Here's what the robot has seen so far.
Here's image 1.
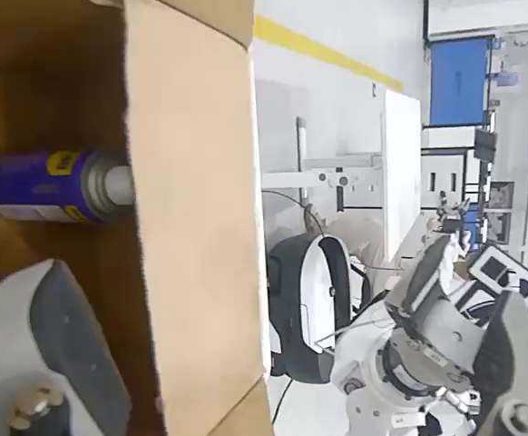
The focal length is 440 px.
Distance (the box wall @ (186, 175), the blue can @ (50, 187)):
3.4 inches
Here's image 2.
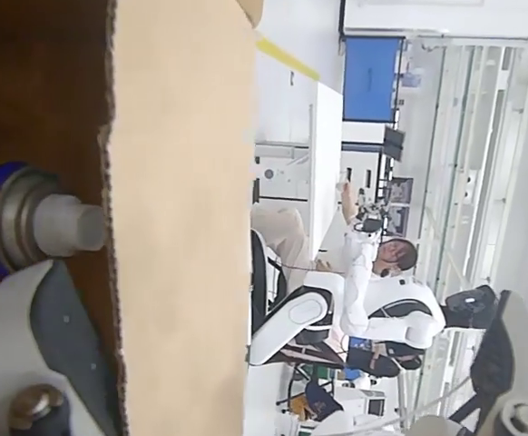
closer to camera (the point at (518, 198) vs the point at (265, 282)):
the point at (265, 282)
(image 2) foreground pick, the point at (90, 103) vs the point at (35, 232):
the point at (35, 232)
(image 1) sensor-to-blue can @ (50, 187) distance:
10.1 inches
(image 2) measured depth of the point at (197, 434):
6.3 inches
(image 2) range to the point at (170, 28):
4.8 inches
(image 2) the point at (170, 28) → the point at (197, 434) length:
5.5 inches
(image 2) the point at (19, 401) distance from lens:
2.9 inches
